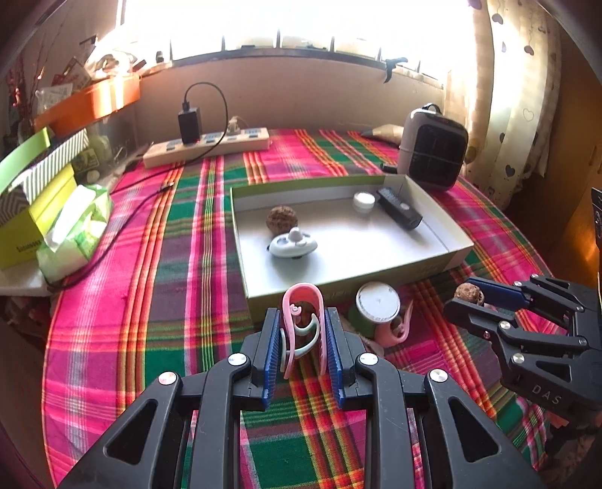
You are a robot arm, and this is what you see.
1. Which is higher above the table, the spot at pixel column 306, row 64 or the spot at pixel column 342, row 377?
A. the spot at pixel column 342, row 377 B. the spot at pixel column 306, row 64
B.
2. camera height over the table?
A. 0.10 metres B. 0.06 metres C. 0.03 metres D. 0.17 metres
D.
